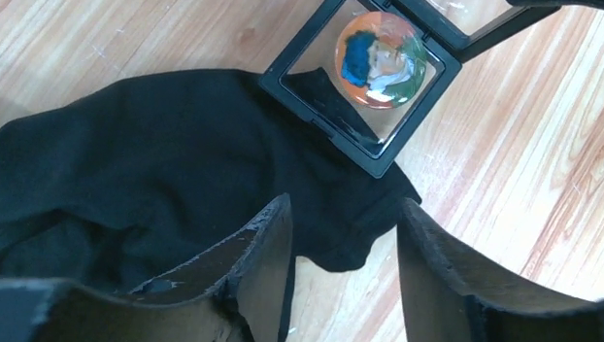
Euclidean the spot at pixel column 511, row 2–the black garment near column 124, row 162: 143mm
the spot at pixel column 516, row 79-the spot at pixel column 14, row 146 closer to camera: the spot at pixel column 14, row 146
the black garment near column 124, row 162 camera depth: 151mm
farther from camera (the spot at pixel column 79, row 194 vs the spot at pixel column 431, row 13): the spot at pixel column 431, row 13
